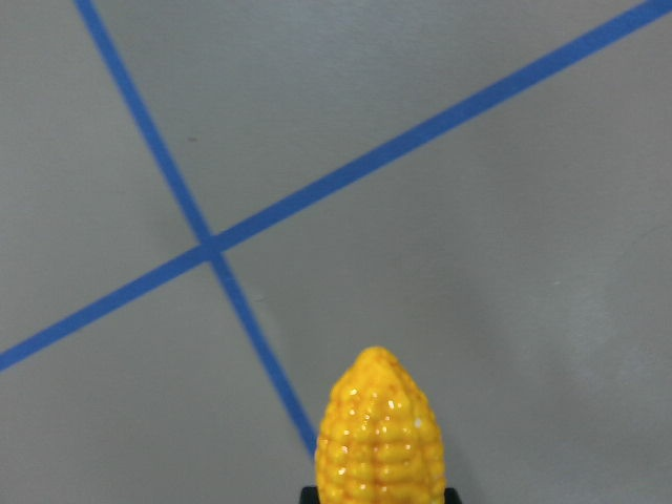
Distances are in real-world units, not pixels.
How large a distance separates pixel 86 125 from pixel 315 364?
0.586ft

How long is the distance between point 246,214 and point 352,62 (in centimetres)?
9.3

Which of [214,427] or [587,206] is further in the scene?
[214,427]

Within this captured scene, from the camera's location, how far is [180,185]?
257mm

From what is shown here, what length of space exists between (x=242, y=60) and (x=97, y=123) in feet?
0.29

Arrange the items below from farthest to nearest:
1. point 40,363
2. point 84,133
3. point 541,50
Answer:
point 40,363, point 84,133, point 541,50

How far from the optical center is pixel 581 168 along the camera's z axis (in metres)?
0.22

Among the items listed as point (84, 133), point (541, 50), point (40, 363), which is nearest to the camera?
point (541, 50)

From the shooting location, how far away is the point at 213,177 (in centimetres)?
25.3

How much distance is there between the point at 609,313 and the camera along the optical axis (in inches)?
8.97

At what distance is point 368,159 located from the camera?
0.24m

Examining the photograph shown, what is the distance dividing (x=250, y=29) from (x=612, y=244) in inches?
7.98

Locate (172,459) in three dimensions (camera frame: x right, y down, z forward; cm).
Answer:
(-9.3, 12.0, 27.6)

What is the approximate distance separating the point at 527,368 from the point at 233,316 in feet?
0.50

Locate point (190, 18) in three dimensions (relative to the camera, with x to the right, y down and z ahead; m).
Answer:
(-0.074, -0.118, 0.246)

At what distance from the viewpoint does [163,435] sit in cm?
27.6

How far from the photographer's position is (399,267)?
0.795 feet

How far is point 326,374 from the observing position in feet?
0.84

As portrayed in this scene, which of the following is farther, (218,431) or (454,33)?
(218,431)

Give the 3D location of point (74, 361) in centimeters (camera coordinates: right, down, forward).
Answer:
(-15.2, 6.4, 28.0)

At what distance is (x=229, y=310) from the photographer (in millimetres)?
260

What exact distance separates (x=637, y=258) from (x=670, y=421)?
80 mm

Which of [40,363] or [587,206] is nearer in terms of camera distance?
[587,206]
